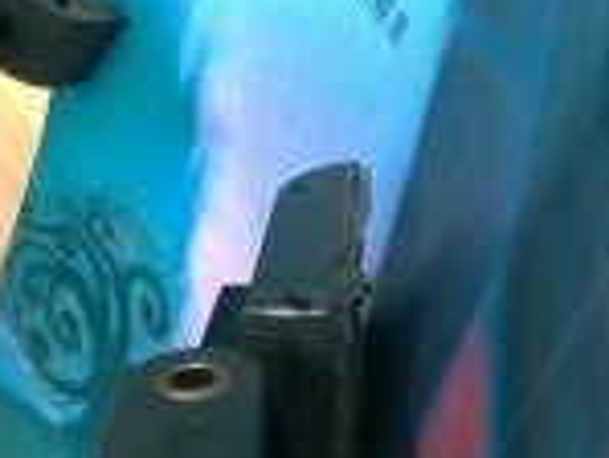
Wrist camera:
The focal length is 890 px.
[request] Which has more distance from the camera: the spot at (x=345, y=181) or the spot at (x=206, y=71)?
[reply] the spot at (x=206, y=71)
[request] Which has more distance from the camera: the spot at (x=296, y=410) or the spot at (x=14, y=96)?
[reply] the spot at (x=14, y=96)
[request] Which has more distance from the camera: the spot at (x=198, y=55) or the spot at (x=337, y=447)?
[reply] the spot at (x=198, y=55)
